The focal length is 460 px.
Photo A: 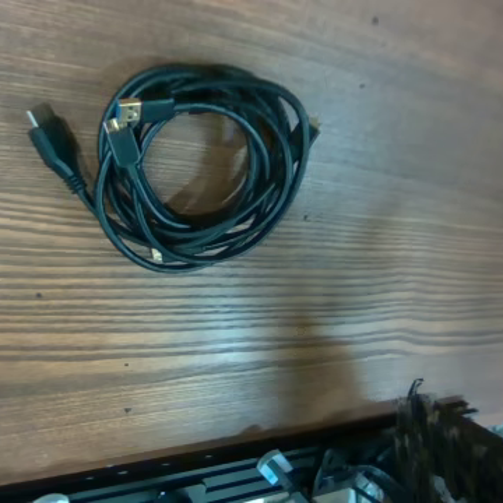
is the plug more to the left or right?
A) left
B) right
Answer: A)
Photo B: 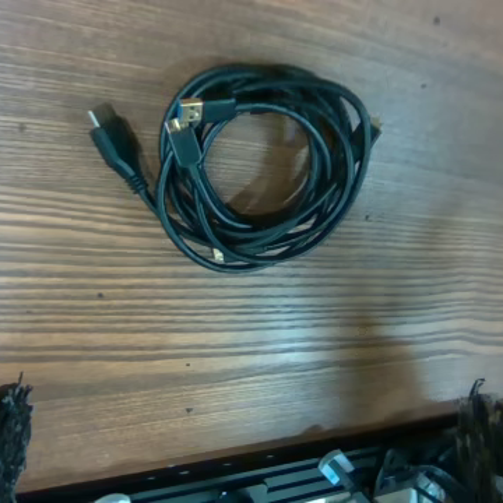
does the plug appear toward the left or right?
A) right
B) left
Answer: B)
